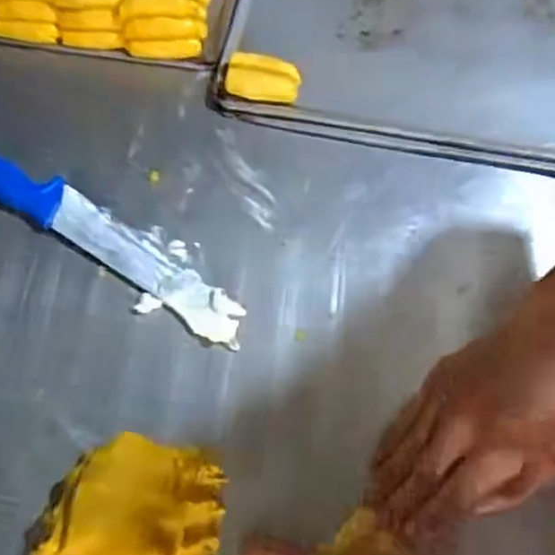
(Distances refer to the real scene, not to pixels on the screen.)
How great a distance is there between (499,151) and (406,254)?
0.417 ft

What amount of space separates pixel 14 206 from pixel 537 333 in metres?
0.412

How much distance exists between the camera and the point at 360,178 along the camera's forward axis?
59.7 cm

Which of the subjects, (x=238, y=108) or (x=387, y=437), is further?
(x=238, y=108)

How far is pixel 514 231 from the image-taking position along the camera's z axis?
1.914ft

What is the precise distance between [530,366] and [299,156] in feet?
0.882

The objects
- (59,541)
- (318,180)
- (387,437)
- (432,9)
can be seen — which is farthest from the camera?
(432,9)

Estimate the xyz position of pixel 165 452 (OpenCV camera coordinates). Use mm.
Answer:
(-79, 121, 481)

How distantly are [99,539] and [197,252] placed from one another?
22.8 cm

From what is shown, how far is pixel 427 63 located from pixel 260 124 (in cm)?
17.3

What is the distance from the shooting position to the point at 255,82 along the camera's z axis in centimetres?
60.4

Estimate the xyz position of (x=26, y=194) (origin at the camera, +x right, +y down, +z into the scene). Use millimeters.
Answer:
(-210, -70, 557)

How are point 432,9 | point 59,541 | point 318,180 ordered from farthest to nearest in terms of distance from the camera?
1. point 432,9
2. point 318,180
3. point 59,541

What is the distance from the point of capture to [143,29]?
0.620 meters

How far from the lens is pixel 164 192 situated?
1.902 feet

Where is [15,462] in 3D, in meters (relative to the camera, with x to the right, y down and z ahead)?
(-0.192, 0.134, 0.499)

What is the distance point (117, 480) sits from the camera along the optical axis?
0.456 m

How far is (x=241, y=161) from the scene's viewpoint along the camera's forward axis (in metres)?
0.598

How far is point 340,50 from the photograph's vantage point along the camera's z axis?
0.665 m

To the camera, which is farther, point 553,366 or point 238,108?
point 238,108

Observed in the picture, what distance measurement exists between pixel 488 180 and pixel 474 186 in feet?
0.043

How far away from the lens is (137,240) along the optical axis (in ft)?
1.832
